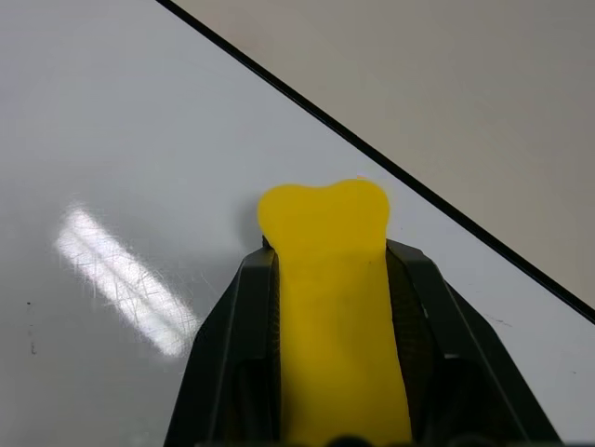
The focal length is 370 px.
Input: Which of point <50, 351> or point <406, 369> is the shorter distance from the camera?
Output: Point <406, 369>.
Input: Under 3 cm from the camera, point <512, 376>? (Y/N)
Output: N.
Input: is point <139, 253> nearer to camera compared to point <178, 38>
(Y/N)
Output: Y.
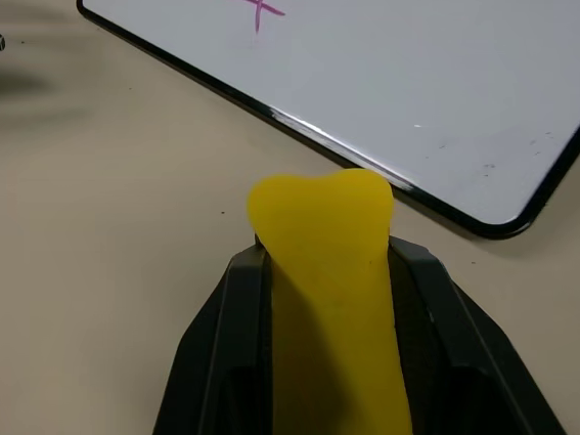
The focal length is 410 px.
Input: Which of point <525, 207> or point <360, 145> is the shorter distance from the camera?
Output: Point <525, 207>.
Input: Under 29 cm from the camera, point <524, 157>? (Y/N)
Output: Y.
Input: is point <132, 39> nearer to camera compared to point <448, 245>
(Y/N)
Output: N.
